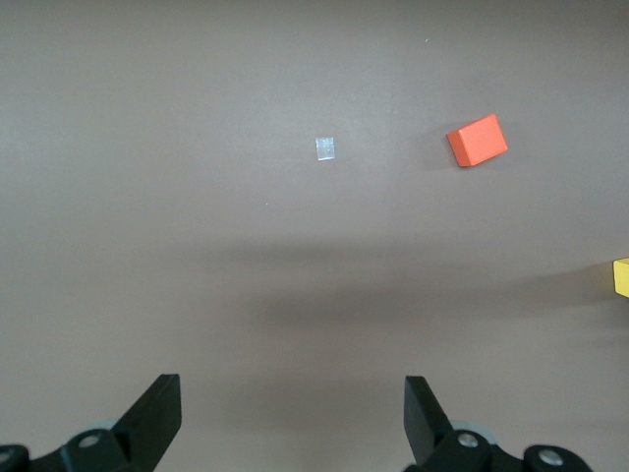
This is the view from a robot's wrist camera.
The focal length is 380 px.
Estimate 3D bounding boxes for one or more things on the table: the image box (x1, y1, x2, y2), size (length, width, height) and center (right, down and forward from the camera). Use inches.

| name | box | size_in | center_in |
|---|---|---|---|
| orange block | [447, 114, 508, 166] | [2.3, 2.0, 1.9] | [8.2, -4.8, 19.6] |

